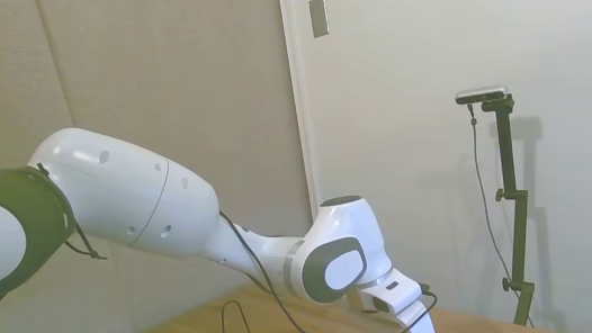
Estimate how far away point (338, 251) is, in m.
0.61
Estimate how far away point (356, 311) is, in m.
0.78
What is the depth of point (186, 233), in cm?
48.1
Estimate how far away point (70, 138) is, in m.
0.42
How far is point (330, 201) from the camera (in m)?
0.67
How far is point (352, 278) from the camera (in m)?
0.63
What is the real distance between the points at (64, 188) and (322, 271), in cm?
31.3
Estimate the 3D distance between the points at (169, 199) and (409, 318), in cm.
37.5
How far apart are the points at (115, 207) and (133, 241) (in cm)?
5.1
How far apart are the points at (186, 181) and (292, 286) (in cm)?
22.1
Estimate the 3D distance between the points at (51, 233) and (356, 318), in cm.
51.6
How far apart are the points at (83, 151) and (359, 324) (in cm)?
51.7
